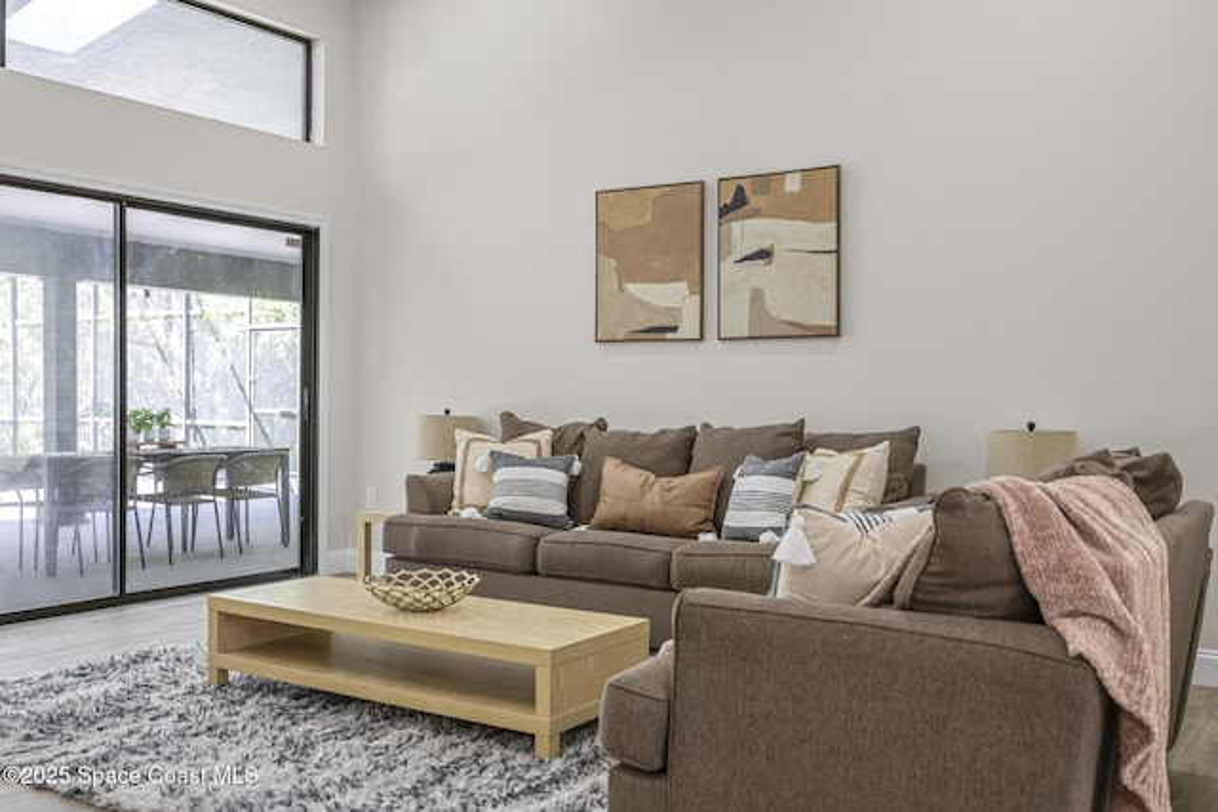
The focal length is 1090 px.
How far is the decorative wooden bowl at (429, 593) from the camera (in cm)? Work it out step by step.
Endpoints: (363, 582), (479, 582)
Real span ≈ 37.9 cm
Apparent span = 479 − 363 = 116 px
Distance from the camera = focal length × real span / apparent span = 1090 × 37.9 / 116 = 356.1 cm
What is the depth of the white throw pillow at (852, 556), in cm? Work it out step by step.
Endpoints: (775, 550), (917, 550)
Real span ≈ 28.3 cm
Apparent span = 917 − 775 = 142 px
Distance from the camera = focal length × real span / apparent span = 1090 × 28.3 / 142 = 217.2 cm
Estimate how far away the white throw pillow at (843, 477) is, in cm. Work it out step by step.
Endpoints: (797, 484), (887, 474)
Real span ≈ 36.8 cm
Apparent span = √((887 − 797)² + (484 − 474)²) = 91 px
Distance from the camera = focal length × real span / apparent span = 1090 × 36.8 / 91 = 440.8 cm
